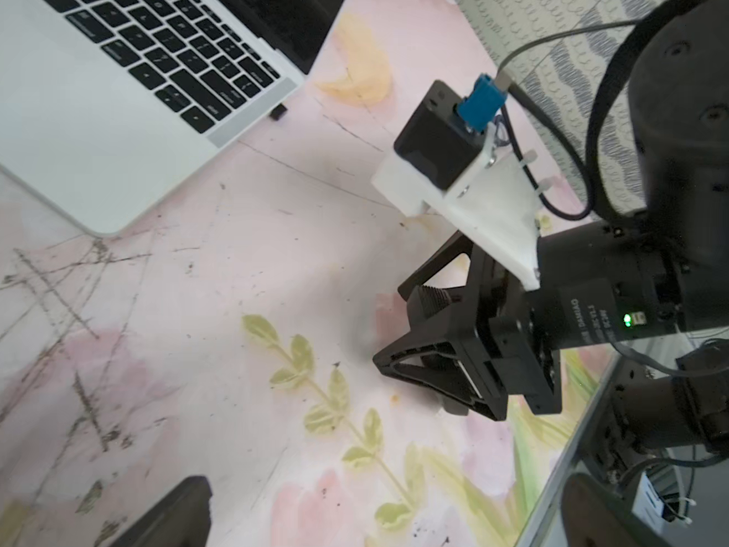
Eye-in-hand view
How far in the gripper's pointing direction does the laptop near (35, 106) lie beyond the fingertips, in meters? 0.166 meters.
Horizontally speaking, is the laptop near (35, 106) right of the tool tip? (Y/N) N.
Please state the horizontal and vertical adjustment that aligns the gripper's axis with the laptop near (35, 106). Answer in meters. 0.197 meters to the left / 0.077 meters up.
